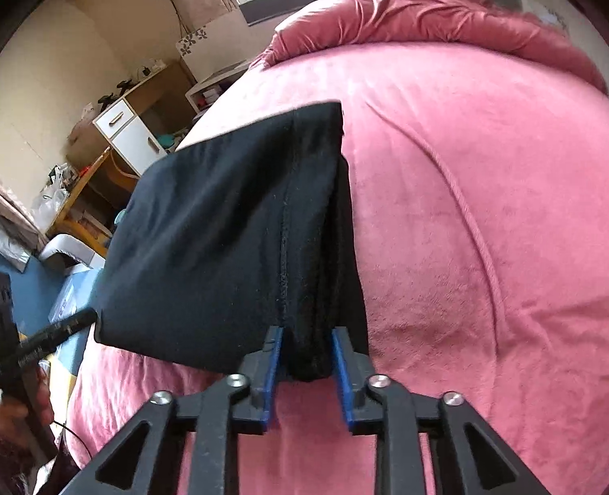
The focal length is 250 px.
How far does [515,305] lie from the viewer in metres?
0.12

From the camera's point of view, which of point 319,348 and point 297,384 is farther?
point 297,384

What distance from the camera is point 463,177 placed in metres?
0.20

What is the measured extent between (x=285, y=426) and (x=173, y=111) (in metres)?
2.16

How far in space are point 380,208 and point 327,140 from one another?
0.235 feet

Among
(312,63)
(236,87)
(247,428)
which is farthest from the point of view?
(236,87)

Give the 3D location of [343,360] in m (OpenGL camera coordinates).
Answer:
(0.015, -0.043, -0.087)

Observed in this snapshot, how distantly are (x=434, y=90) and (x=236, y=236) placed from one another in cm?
38.9

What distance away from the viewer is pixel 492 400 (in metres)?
0.10

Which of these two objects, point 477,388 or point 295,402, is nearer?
point 477,388

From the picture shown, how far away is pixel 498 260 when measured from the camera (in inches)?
5.69

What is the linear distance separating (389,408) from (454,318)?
0.11 metres

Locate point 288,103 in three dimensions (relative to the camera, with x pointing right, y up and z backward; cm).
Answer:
(-2.9, 27.0, -40.8)

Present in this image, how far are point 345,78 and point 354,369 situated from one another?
0.53 meters

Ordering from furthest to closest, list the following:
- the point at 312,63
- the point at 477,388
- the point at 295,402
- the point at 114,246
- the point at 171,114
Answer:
the point at 171,114 > the point at 312,63 > the point at 114,246 > the point at 295,402 > the point at 477,388

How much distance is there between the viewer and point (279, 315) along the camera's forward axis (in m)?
0.13

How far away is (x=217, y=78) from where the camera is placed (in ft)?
4.10

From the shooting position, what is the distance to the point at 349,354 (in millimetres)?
91

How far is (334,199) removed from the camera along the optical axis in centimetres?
15.5

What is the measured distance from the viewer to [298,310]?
0.12 meters

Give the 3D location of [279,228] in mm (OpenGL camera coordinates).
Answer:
(-15, 12, -155)

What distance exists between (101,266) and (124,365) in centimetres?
71.7

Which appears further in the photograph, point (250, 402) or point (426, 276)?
point (426, 276)
